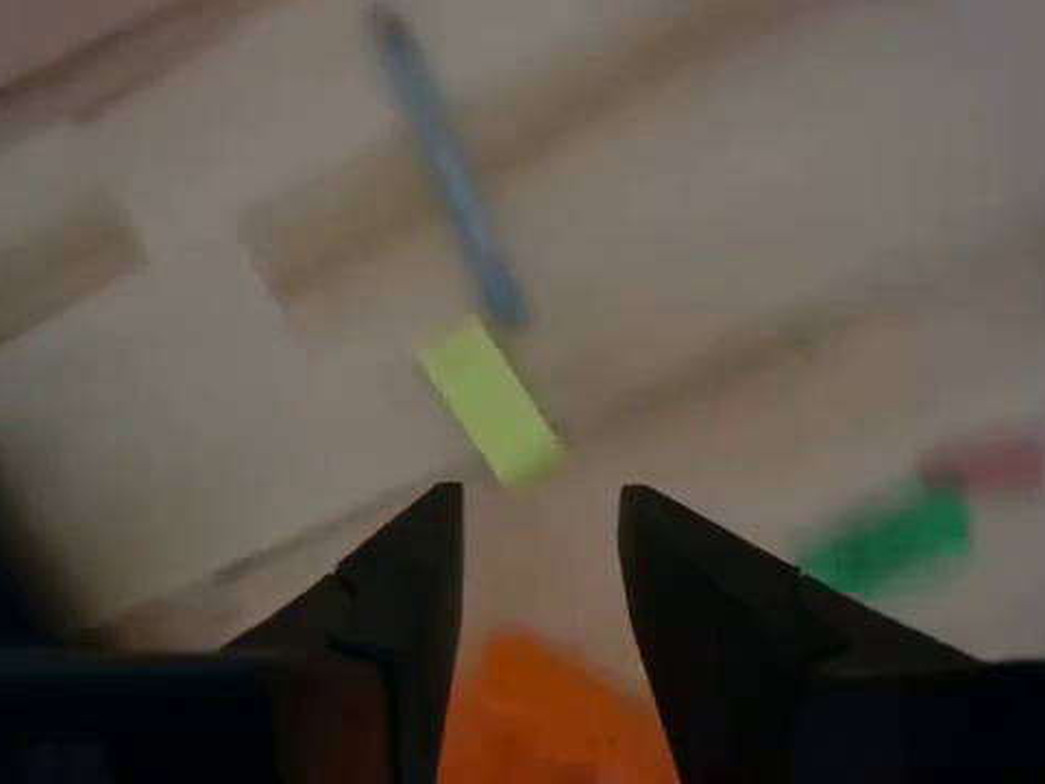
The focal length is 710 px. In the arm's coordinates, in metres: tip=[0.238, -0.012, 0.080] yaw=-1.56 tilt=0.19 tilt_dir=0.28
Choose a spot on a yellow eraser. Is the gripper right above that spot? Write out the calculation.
Yellow eraser: at (490, 401)
Spot straight below the gripper: (539, 413)
Gap right in the image: about -0.014 m
Gap up in the image: about 0.003 m
Image right, in the arm's axes = (cos(yaw), sin(yaw)) = (cos(-1.56), sin(-1.56)) = (0.011, -1.000)
Image up, in the arm's axes = (-sin(yaw), cos(yaw)) = (1.000, 0.011)
Move = gap right * image right + gap up * image up = -0.014 * (0.011, -1.000) + 0.003 * (1.000, 0.011) = (0.003, 0.014) m
Target = tip + move = (0.238, -0.012) + (0.003, 0.014) = (0.241, 0.002) m
Distance to move = sqrt(0.003^2 + 0.014^2) = 0.014 m
Lined up (within 0.02 m)? 0.014 < 0.02, so yes
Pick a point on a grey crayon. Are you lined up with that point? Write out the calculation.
Grey crayon: at (447, 177)
Spot straight below the gripper: (539, 413)
Gap right in the image: about -0.026 m
Gap up in the image: about 0.065 m
Image right, in the arm's axes = (cos(yaw), sin(yaw)) = (cos(-1.56), sin(-1.56)) = (0.011, -1.000)
Image up, in the arm's axes = (-sin(yaw), cos(yaw)) = (1.000, 0.011)
Move = gap right * image right + gap up * image up = -0.026 * (0.011, -1.000) + 0.065 * (1.000, 0.011) = (0.065, 0.027) m
Target = tip + move = (0.238, -0.012) + (0.065, 0.027) = (0.303, 0.015) m
Distance to move = sqrt(0.065^2 + 0.027^2) = 0.070 m
Lined up (within 0.02 m)? 0.070 >= 0.02, so no
